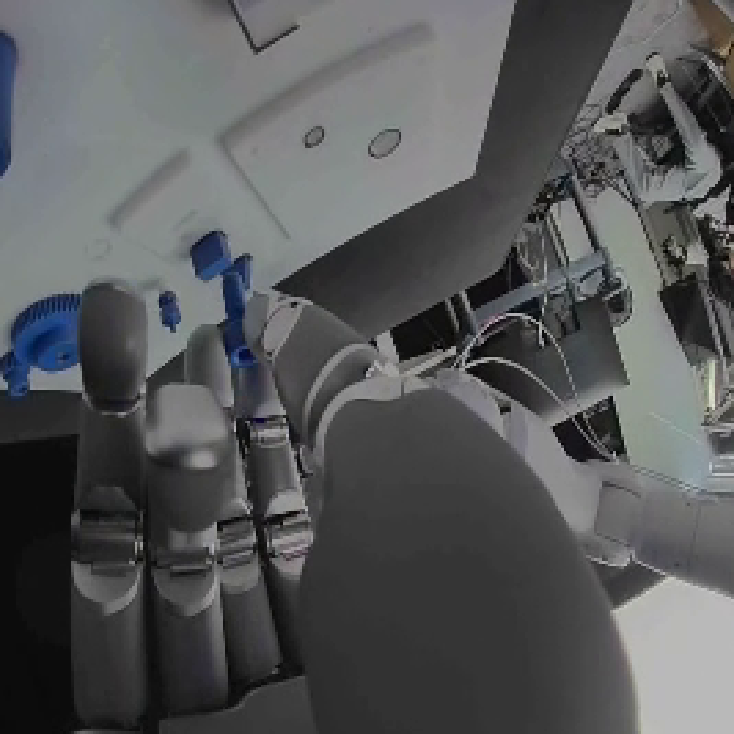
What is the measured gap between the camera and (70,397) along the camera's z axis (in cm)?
28.3

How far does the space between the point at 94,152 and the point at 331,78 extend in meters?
0.11

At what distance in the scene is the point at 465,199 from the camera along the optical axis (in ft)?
1.20

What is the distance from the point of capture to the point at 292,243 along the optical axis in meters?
0.28

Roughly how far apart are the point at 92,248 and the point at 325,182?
142 millimetres

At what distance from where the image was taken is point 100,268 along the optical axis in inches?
7.18

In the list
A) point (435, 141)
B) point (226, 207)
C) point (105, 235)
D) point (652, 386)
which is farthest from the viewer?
point (652, 386)

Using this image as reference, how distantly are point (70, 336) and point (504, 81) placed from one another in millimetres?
309

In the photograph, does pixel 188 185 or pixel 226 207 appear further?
pixel 226 207

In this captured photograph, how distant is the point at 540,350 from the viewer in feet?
4.96

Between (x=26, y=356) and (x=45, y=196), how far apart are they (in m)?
0.10

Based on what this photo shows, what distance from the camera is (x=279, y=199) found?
22.3 centimetres

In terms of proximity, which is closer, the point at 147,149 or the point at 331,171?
the point at 147,149

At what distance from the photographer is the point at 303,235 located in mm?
278

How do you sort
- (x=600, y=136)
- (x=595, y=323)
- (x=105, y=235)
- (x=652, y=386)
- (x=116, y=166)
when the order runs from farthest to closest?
(x=652, y=386) → (x=600, y=136) → (x=595, y=323) → (x=105, y=235) → (x=116, y=166)

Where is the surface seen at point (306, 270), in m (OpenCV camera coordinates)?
(-0.056, -0.073, 0.346)

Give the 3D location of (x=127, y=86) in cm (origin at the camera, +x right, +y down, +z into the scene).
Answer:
(-8.8, -9.1, 11.3)

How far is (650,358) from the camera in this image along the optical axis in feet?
8.77

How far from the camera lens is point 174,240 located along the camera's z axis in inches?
7.89

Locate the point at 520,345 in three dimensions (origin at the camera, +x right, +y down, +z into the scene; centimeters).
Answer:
(66.7, -9.2, 154.9)

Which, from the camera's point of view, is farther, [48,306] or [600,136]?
[600,136]

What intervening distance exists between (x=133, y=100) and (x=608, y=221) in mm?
3457

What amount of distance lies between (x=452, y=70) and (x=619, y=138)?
2695 mm
